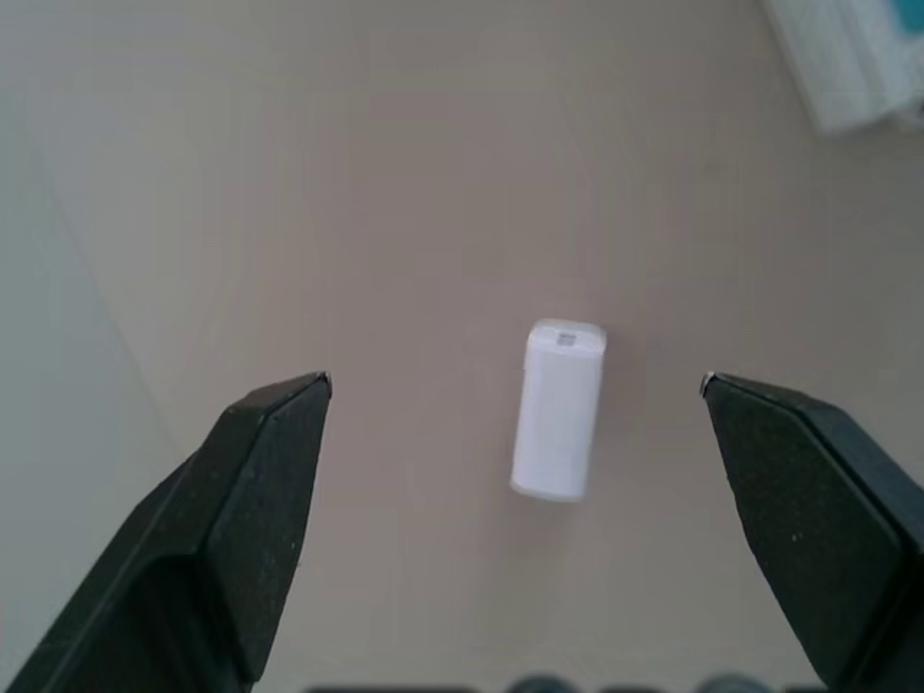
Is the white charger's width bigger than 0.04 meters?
no
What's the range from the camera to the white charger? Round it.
0.16 meters
